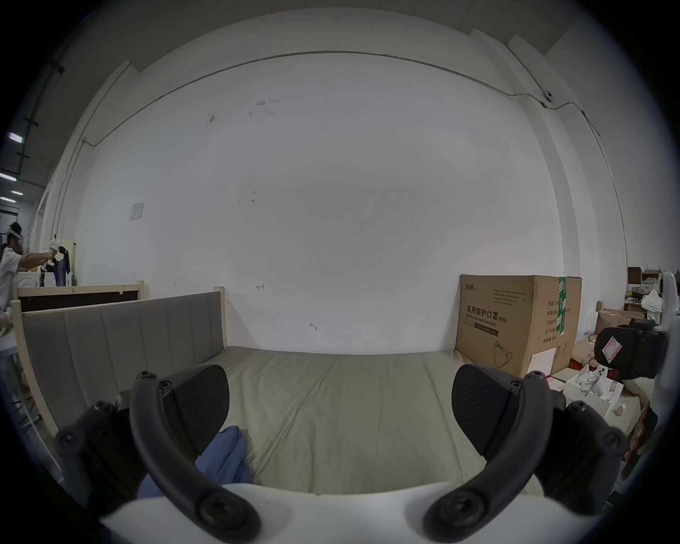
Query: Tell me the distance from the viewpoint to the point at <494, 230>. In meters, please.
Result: roughly 1.171 meters
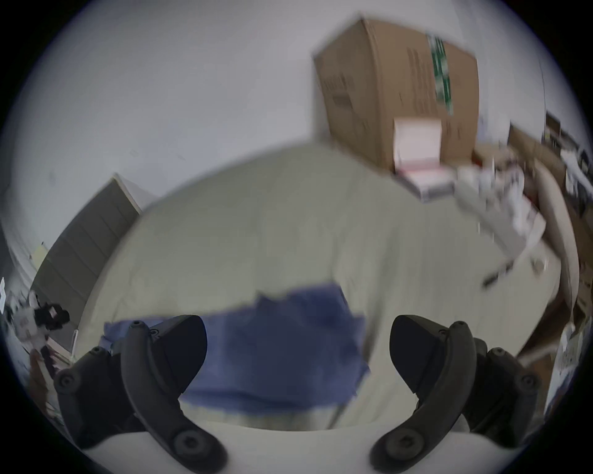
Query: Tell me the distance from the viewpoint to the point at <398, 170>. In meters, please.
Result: roughly 0.486 meters
